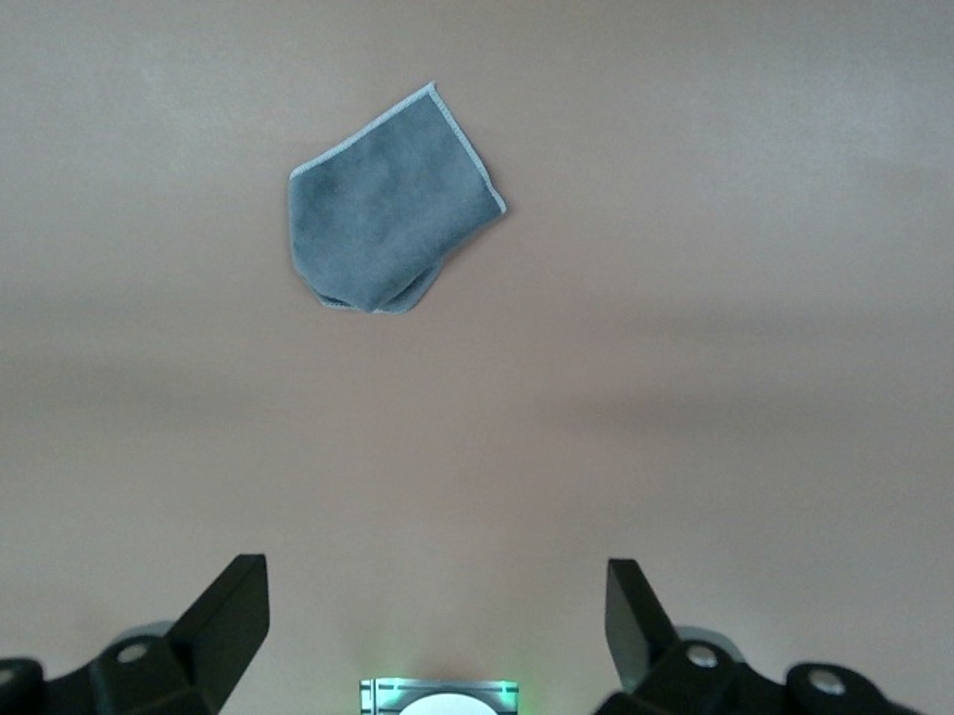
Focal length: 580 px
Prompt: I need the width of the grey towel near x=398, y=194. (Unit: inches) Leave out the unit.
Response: 7.9

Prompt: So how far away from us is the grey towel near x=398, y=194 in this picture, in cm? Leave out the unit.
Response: 53.4

